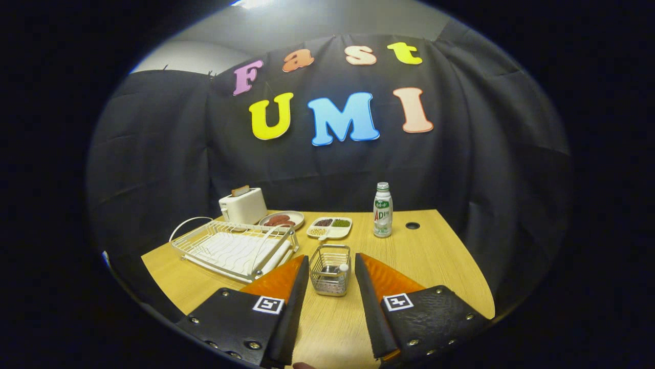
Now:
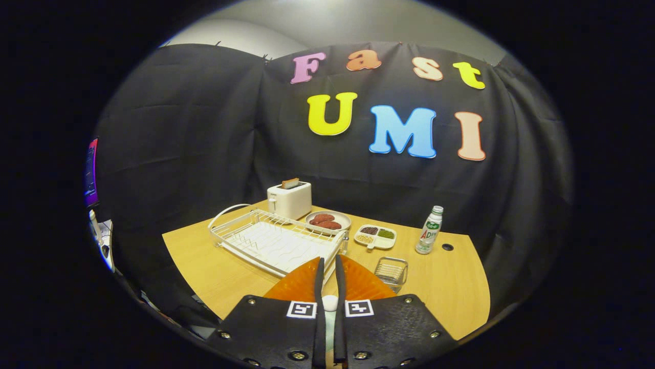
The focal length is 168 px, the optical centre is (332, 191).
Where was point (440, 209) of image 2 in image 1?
[384, 185]
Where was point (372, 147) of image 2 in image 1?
[315, 141]
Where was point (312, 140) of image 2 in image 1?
[259, 146]
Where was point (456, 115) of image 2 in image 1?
[394, 92]
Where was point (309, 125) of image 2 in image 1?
[254, 133]
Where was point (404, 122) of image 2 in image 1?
[341, 110]
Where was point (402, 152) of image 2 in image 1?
[345, 139]
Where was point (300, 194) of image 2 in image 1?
[250, 199]
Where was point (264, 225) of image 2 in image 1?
[222, 235]
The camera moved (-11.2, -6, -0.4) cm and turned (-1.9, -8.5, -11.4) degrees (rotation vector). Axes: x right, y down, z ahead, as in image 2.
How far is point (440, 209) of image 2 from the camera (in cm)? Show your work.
Same point in image 1: (384, 185)
Lens distortion: too large to triangulate
Depth ≈ 44.4 cm
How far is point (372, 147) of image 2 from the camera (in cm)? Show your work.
Same point in image 1: (315, 141)
Lens distortion: too large to triangulate
Depth ≈ 78.4 cm
